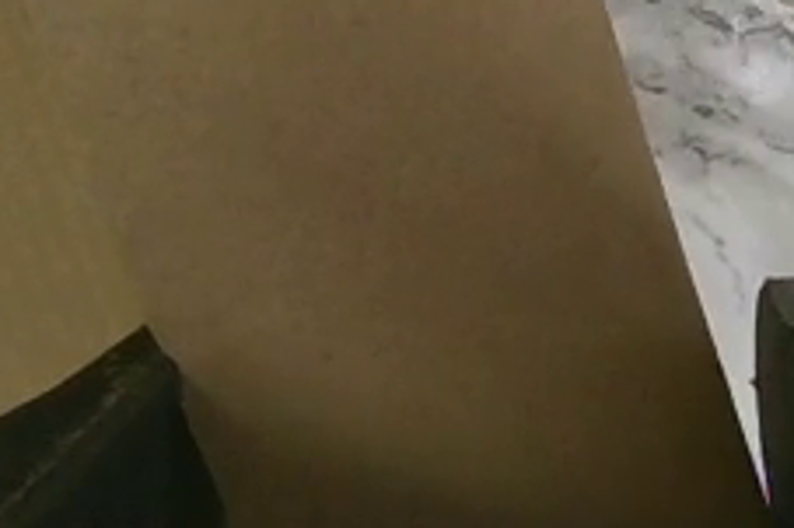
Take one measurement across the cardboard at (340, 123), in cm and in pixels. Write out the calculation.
True span ≈ 4.5 cm
Edges: (115, 218), (602, 15)
Span in pixels = √((602 − 115)² + (218 − 15)²) = 528 px
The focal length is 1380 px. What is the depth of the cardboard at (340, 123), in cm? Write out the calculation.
Depth = focal length × true span / span in pixels = 1380 × 4.5 / 528 = 11.8 cm
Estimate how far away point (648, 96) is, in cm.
21.8
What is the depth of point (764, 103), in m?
0.220
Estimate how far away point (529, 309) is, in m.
0.122
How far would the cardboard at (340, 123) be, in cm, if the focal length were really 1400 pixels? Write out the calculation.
Depth = focal length × true span / span in pixels = 1400 × 4.5 / 528 = 11.9 cm
